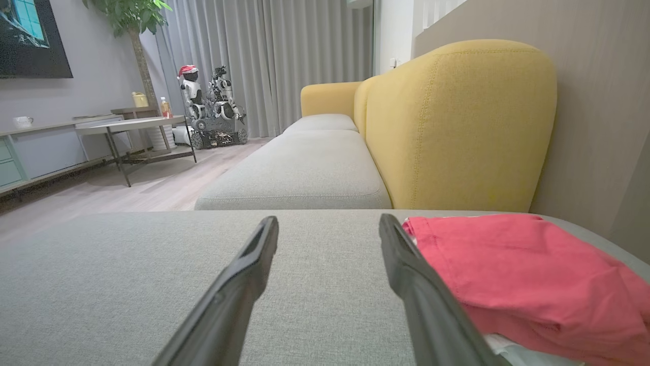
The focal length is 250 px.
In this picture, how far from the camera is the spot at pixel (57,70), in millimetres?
about 2062 millimetres

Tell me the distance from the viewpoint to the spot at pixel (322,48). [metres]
about 3.350 metres

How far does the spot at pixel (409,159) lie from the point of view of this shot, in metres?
about 0.590 metres

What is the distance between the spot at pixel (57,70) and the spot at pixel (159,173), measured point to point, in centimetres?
about 126.9 centimetres

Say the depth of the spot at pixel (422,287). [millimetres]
about 76 millimetres

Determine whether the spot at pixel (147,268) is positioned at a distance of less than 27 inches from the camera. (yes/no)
yes

